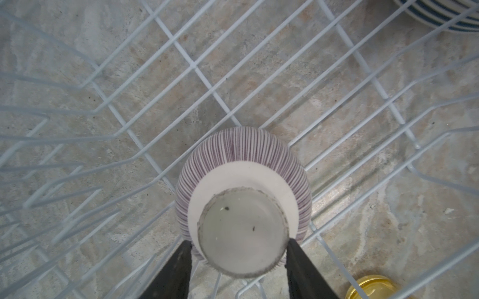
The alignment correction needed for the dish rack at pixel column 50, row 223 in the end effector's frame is 20.7 cm left and 6.3 cm down.
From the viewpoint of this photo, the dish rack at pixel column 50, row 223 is 18.9 cm away.
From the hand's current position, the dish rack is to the left.
